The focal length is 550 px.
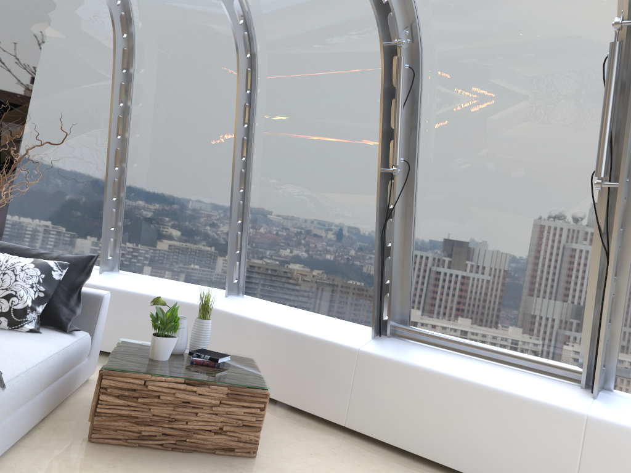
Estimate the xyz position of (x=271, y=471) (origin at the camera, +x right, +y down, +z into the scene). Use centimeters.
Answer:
(-25, 133, 309)

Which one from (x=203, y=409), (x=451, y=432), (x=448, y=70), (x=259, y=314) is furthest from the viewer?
(x=259, y=314)

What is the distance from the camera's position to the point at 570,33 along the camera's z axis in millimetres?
3337

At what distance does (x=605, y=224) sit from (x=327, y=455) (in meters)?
2.23

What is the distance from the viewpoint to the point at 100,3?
4.73 meters

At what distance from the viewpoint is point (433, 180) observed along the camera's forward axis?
405 cm

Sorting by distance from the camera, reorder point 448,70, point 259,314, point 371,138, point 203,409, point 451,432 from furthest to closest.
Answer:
point 259,314 → point 371,138 → point 448,70 → point 451,432 → point 203,409

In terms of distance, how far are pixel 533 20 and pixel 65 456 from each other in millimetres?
3684

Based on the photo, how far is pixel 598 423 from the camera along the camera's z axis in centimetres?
310

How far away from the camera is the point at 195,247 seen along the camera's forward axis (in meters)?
5.37

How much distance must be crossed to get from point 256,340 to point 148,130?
7.31 feet

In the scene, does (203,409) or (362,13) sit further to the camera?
(362,13)

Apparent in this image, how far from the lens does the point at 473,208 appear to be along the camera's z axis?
3897mm

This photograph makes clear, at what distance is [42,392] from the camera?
3.06m

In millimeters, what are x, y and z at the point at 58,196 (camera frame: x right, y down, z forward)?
(-2525, -397, 5376)

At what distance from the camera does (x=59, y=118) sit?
519 cm

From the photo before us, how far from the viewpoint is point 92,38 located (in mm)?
4950

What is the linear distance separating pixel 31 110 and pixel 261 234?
2494mm

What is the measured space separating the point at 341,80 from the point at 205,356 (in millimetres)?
2384

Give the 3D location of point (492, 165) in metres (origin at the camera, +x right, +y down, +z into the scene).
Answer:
(1.22, -0.49, 3.78)

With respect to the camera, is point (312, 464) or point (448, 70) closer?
point (312, 464)

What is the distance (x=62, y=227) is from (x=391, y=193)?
336 centimetres
